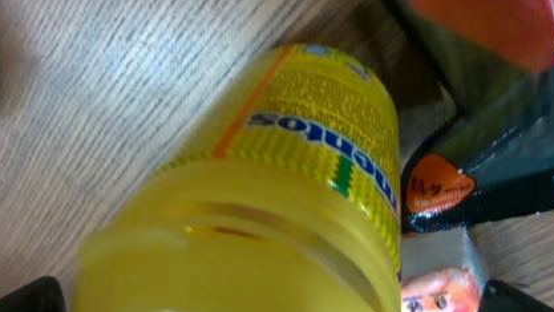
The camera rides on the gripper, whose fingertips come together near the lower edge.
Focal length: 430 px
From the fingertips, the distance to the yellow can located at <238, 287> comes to 4.3 cm.
